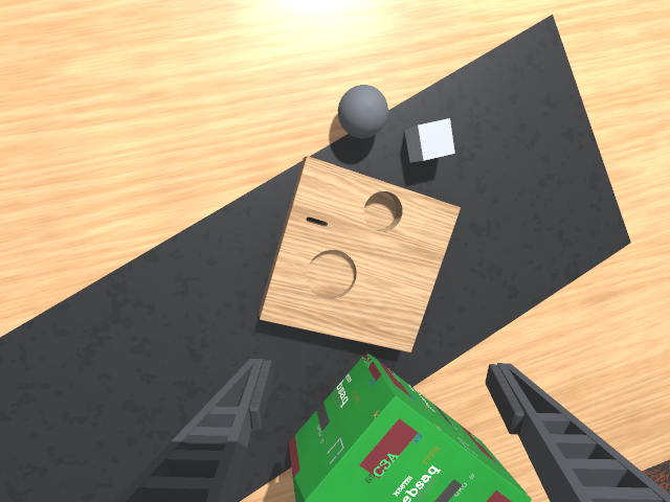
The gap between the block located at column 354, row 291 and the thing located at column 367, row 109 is 27mm.
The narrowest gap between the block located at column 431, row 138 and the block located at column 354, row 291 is 26mm.
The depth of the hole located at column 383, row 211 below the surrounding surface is 15mm.
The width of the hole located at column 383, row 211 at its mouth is 34mm.
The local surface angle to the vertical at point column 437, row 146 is 90°.
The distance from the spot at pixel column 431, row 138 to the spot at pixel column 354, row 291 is 143mm.
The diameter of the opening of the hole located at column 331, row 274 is 43mm.
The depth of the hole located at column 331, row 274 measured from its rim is 6mm.
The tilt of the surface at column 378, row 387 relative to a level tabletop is 90°.
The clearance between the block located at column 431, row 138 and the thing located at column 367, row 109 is 25mm.
